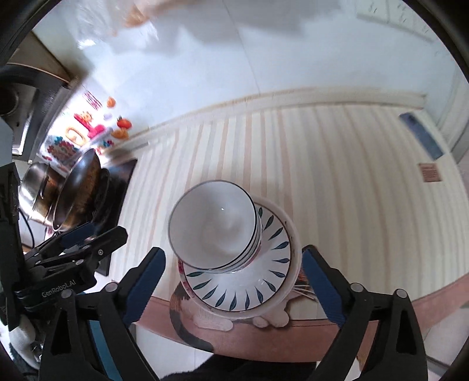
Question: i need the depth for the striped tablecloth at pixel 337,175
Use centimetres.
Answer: Depth: 28.8 centimetres.

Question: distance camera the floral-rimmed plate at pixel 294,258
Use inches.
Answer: Its depth is about 9.1 inches.

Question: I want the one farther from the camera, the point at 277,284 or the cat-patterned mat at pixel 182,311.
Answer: The cat-patterned mat at pixel 182,311.

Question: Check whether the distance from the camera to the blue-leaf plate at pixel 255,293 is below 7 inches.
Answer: no

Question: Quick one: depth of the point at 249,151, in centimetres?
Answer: Roughly 37.9 centimetres from the viewpoint.

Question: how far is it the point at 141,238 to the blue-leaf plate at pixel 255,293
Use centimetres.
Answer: Straight line: 29.3 centimetres.

